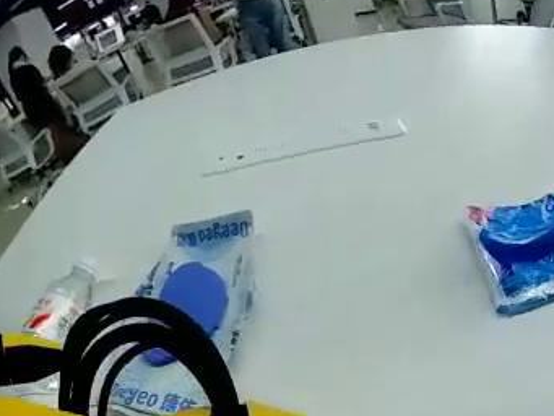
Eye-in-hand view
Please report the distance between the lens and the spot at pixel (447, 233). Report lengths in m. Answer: The range from the camera to the spot at pixel (447, 233) is 0.290 m.
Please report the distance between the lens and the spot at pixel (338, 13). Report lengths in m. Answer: The range from the camera to the spot at pixel (338, 13) is 2.679 m.
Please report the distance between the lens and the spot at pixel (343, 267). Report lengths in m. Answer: The range from the camera to the spot at pixel (343, 267) is 0.294 m.
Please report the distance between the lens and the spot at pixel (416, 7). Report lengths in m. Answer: The range from the camera to the spot at pixel (416, 7) is 2.558 m.
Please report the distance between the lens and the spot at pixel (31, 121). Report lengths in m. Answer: The range from the camera to the spot at pixel (31, 121) is 2.808 m.
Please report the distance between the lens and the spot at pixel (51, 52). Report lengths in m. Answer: The range from the camera to the spot at pixel (51, 52) is 2.102 m.
